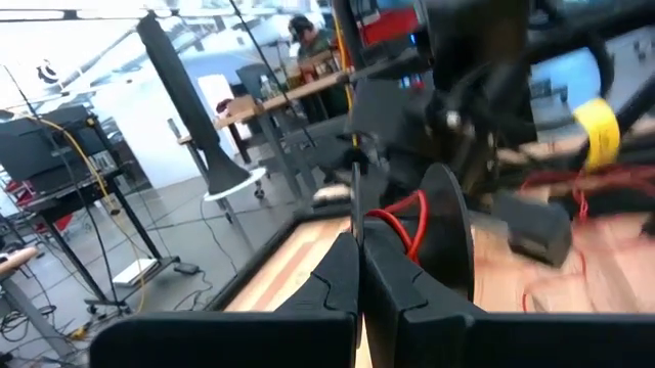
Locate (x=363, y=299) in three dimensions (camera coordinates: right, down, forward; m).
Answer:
(0.009, 0.029, 0.087)

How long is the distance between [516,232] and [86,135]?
8.879ft

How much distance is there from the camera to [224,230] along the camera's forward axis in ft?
10.64

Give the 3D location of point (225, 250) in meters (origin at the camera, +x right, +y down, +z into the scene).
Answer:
(-0.869, 0.530, 2.755)

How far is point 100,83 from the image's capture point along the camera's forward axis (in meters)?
4.65

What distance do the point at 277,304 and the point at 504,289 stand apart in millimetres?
293

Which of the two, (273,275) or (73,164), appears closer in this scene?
(273,275)

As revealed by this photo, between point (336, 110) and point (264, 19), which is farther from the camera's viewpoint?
point (264, 19)

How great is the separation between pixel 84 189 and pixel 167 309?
1.00m

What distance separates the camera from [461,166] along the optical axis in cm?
21.2

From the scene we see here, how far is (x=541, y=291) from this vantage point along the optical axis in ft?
1.06

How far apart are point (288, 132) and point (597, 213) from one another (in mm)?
2402

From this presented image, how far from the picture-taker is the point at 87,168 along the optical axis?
223.0 centimetres

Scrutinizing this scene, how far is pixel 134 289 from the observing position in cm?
244.1

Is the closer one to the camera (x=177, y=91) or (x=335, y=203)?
(x=335, y=203)

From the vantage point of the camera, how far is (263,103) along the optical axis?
2452 millimetres

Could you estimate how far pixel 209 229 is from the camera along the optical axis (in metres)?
3.46

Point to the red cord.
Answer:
[406, 219]
